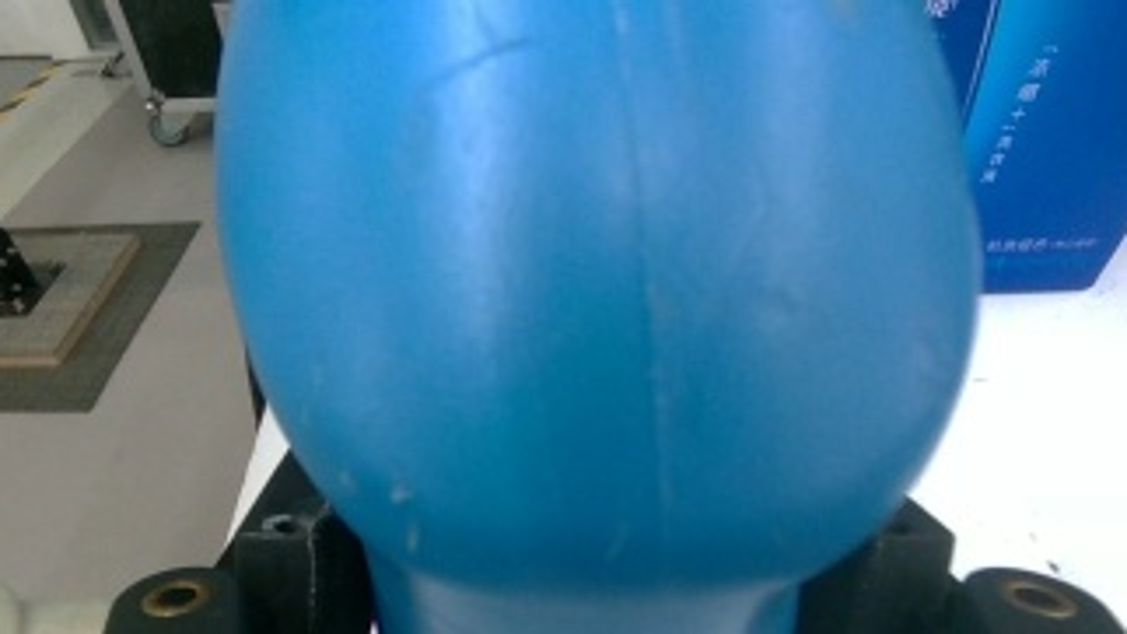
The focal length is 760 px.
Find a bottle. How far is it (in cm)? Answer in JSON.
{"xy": [586, 299], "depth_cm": 4.7}
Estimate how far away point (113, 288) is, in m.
1.582
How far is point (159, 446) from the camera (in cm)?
124.3
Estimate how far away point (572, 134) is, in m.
0.045
